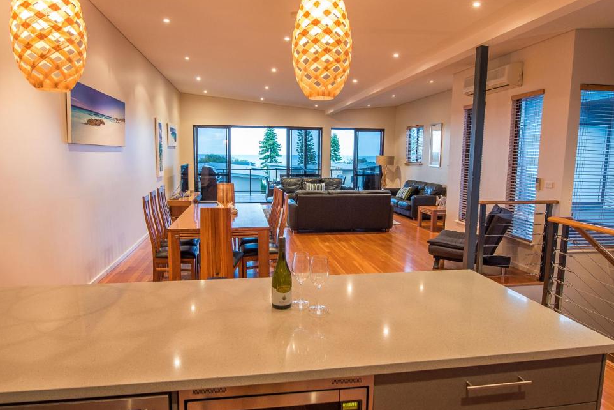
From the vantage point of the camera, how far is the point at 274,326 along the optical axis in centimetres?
127

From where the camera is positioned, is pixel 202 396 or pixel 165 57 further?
pixel 165 57

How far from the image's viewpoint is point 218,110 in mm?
10910

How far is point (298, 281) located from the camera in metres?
1.44

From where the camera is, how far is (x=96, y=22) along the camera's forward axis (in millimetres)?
4348

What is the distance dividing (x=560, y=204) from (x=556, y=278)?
1.34 m

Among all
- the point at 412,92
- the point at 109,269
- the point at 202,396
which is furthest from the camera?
the point at 412,92

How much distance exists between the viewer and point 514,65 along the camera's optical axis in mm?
5120

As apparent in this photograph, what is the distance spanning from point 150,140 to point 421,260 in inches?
193

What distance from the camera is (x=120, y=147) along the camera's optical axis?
5145mm

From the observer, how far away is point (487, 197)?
603cm

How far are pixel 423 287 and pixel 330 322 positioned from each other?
0.56 metres

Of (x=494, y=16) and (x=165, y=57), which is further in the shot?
(x=165, y=57)

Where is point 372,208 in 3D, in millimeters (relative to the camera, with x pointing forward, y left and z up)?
(7103, -1187, -64)

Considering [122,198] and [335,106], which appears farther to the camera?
[335,106]

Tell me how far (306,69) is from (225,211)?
61.1 inches

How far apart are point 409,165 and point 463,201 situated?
14.5ft

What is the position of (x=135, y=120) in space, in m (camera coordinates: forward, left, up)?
(5.86, 2.57, 1.27)

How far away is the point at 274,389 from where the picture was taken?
1065mm

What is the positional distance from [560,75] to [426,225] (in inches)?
161

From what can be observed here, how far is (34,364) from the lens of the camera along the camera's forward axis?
1030 mm

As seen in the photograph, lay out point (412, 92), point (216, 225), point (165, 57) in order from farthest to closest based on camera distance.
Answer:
point (412, 92) > point (165, 57) > point (216, 225)

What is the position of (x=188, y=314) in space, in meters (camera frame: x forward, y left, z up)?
(1.37, 0.41, -0.38)
